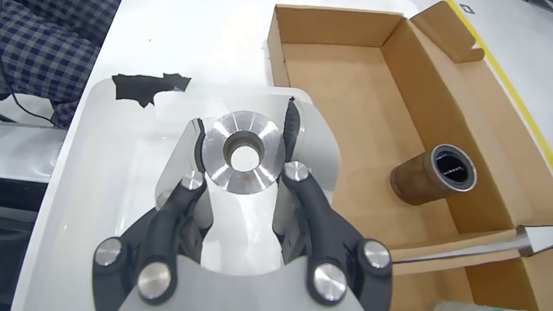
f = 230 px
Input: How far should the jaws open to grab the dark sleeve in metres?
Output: about 0.052 m
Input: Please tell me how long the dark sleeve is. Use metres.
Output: about 0.087 m
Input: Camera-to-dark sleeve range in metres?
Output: about 0.222 m
